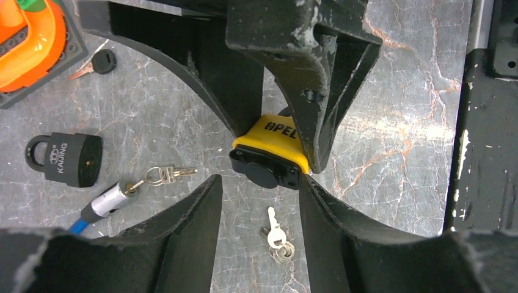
Prompt: With y pointing up, when moving the mouse from the padlock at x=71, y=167 to the ringed key at x=101, y=65, is the vertical offset positive or negative?
Response: Positive

Prompt: Would the ringed key at x=101, y=65 sit on the left once the photo is rotated through 180 degrees?
Response: No

